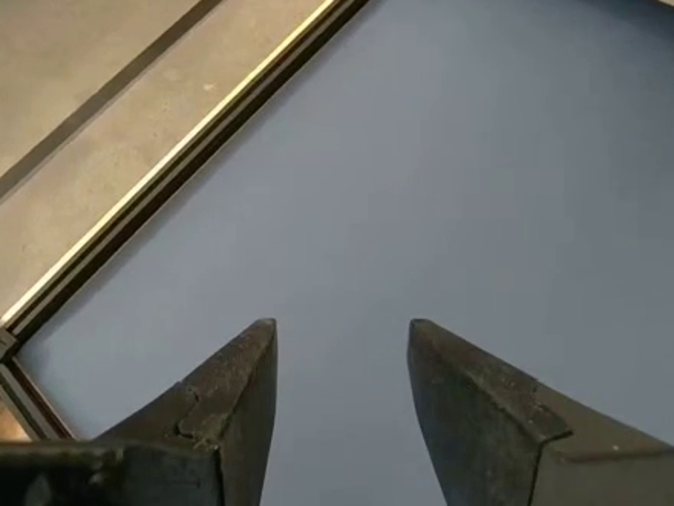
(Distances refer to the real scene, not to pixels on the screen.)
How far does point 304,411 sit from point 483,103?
0.328m

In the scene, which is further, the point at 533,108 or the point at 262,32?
the point at 262,32

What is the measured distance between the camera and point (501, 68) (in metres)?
0.495

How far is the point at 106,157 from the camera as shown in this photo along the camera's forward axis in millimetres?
1601

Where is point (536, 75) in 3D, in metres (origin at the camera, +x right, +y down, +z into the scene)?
(0.189, -0.169, 0.487)

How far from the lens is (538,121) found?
18.51 inches

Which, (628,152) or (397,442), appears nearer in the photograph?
(397,442)

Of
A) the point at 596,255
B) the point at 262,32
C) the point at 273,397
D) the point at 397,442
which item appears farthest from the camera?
the point at 262,32

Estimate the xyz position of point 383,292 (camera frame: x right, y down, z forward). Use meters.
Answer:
(0.039, 0.034, 0.431)

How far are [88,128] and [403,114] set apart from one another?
1522 millimetres

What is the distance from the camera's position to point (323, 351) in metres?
0.419

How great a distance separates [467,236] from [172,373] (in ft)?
0.933

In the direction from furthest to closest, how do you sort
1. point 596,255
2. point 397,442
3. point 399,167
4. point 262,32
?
point 262,32
point 399,167
point 596,255
point 397,442

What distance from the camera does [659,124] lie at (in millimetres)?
455

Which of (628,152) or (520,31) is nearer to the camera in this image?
(628,152)

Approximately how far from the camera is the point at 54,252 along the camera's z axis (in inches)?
59.18

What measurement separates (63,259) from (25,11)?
6.654ft

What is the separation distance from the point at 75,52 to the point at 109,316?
1744 millimetres

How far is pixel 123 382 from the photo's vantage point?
0.428 meters

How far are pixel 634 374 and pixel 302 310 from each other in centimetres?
26.1

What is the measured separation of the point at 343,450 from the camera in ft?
1.283

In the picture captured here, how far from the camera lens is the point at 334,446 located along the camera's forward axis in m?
0.392

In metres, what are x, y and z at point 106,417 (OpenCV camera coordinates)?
(-0.203, 0.145, 0.419)
